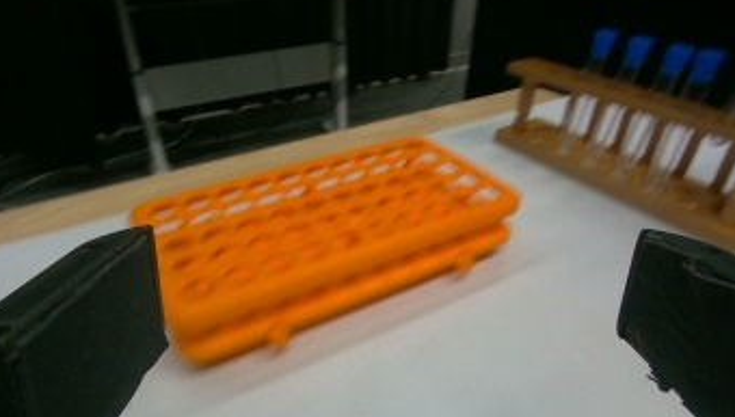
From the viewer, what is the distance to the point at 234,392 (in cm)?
24.3

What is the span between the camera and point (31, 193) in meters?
1.639

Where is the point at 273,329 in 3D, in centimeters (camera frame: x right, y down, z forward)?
(-5.3, 6.8, 25.8)

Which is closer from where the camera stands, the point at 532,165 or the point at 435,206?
the point at 435,206

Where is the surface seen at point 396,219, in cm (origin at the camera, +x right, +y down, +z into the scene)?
(1.8, 0.7, 30.2)

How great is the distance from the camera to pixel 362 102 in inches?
96.05

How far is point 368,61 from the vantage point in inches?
98.08

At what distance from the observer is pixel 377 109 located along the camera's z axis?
2.366 m

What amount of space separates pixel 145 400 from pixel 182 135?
1.933m

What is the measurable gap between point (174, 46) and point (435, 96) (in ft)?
4.334

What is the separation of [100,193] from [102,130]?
70.03 inches

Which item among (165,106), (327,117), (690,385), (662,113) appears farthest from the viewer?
(327,117)

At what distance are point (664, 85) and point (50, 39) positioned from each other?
1550 millimetres

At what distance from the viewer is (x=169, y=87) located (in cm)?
163.8

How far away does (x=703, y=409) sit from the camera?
0.074 meters

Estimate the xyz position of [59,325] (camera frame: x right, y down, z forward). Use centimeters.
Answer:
(-4.1, 1.5, 5.9)

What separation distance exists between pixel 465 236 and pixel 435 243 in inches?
1.25

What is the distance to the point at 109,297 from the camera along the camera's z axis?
0.070 m

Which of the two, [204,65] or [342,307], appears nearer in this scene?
[342,307]

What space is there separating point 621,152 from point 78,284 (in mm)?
500

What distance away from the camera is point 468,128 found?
553 mm

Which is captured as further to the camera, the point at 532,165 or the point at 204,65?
the point at 204,65

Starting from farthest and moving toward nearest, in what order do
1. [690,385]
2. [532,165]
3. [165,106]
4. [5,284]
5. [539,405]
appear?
[165,106]
[532,165]
[5,284]
[539,405]
[690,385]
